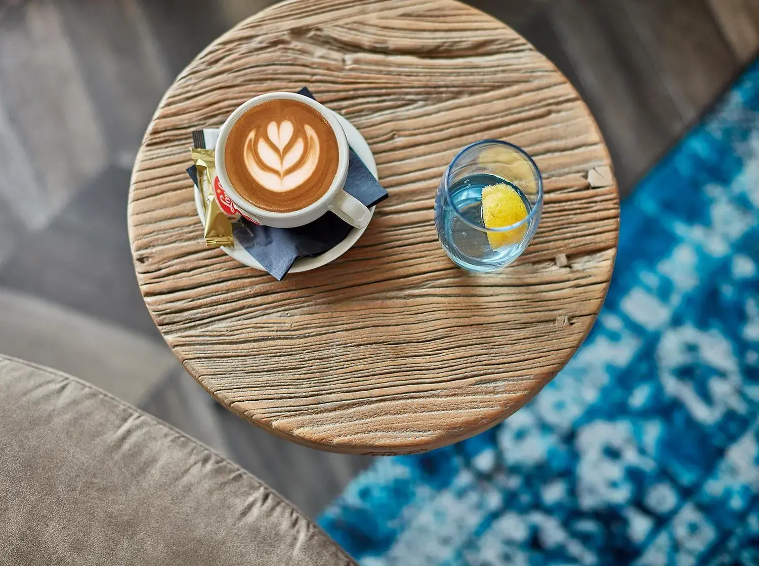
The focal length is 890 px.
Taking depth into account, what's the distance between the white coffee cup seen at x=313, y=209 and point x=114, y=446 in cm? Write numbers in words.
twenty-seven centimetres
If I'm looking through this camera, how far away is the gold foil wrapper seen at x=209, y=201 in cm? Write numbers in words.
seventy-one centimetres
How far does the clear glass tumbler seen at x=502, y=206 lie from the point of view of this shot in cm? Write numbers in words.
sixty-nine centimetres
